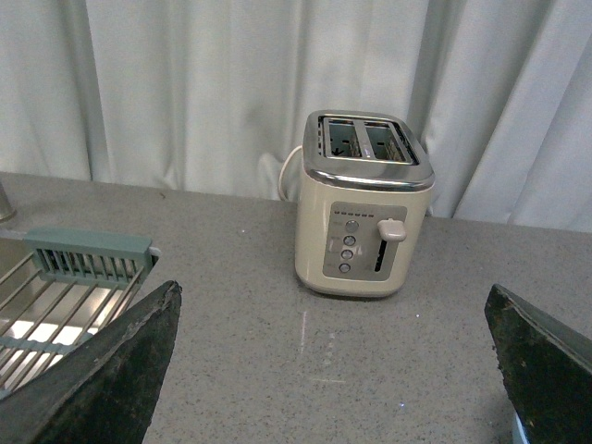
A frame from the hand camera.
lens-to-point (428, 318) distance	47 cm
lens-to-toaster at (361, 213) distance	41 cm
point (471, 213) z-depth	66 cm
measured depth of point (462, 412)	37 cm
point (265, 424) distance from lens	35 cm
